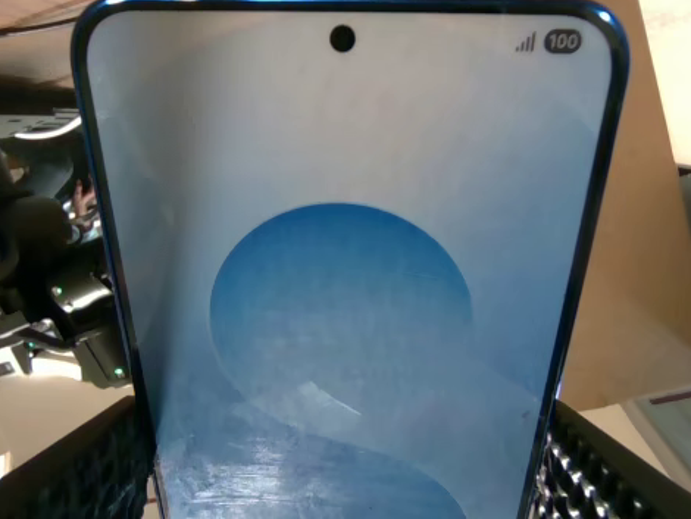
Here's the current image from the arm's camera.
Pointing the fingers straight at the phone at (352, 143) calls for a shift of 0.002 meters right and 0.056 meters up.
